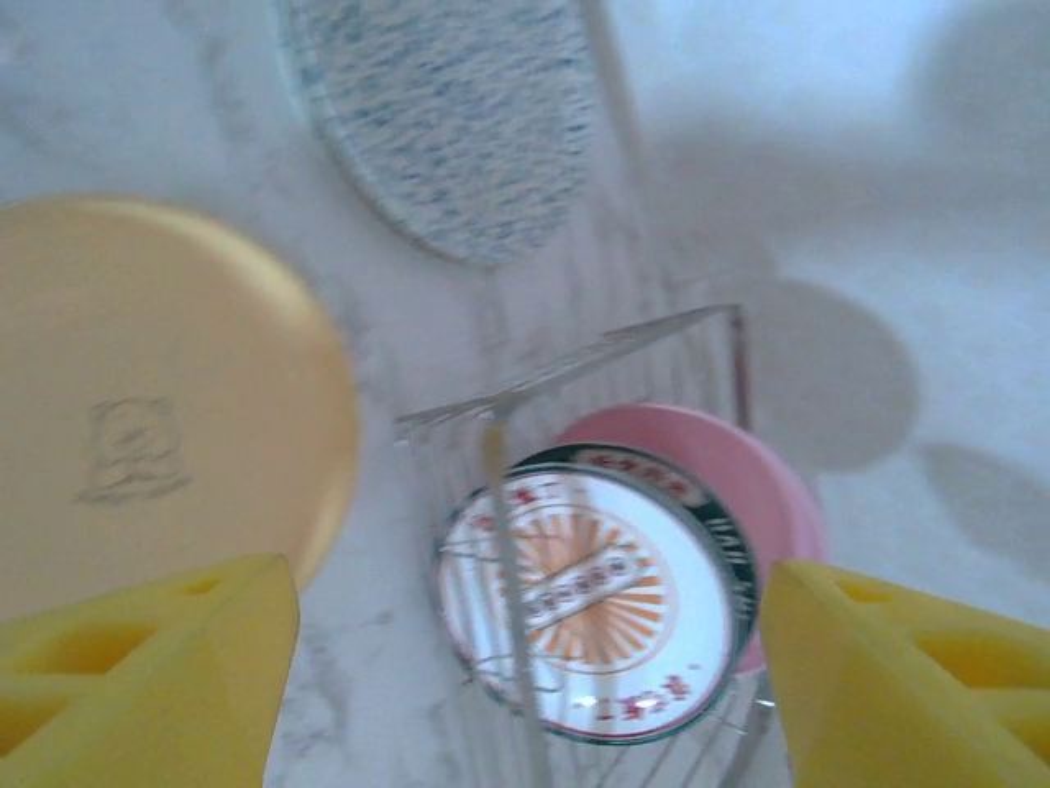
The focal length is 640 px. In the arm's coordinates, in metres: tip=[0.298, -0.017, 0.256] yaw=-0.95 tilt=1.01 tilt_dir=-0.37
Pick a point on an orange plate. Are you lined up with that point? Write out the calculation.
Orange plate: at (148, 411)
Spot straight below the gripper: (28, 453)
Error right in the picture ≈ 0.043 m
Error up in the picture ≈ 0.014 m
Picture right, in the arm's axes = (cos(yaw), sin(yaw)) = (cos(-0.95), sin(-0.95)) = (0.582, -0.813)
Picture up, in the arm's axes = (-sin(yaw), cos(yaw)) = (0.813, 0.582)
Move = error right * picture right + error up * picture up = 0.043 * (0.582, -0.813) + 0.014 * (0.813, 0.582) = (0.036, -0.027) m
Goal = tip + move = (0.298, -0.017) + (0.036, -0.027) = (0.334, -0.044) m
Distance to move = sqrt(0.036^2 + (-0.027)^2) = 0.045 m
Lined up (within 0.02 m)? 0.045 >= 0.02, so no
